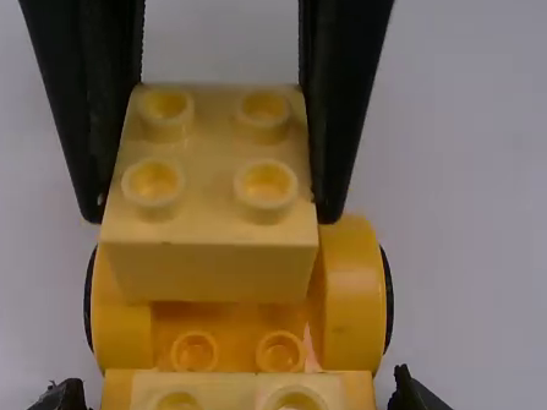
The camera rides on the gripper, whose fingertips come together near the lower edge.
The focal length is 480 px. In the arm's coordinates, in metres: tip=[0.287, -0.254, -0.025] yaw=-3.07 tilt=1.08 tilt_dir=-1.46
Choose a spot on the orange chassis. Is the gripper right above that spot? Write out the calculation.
Orange chassis: pixel (362, 293)
Going straight down, the gripper lands at: (231, 408)
Gap right in the picture ≈ 0.026 m
Gap up in the picture ≈ 0.015 m
Picture right, in the arm's axes = (cos(yaw), sin(yaw)) = (cos(-3.07), sin(-3.07)) = (-0.997, -0.072)
Picture up, in the arm's axes = (-sin(yaw), cos(yaw)) = (0.072, -0.997)
Move = gap right · picture right + gap up · picture up = 0.026 · (-0.997, -0.072) + 0.015 · (0.072, -0.997) = (-0.025, -0.017) m
New position = tip + move = (0.287, -0.254) + (-0.025, -0.017) = (0.262, -0.271) m
Length of the move = √((-0.025)² + (-0.017)²) = 0.030 m
Lined up (within 0.02 m)? 0.030 ≥ 0.02, so no
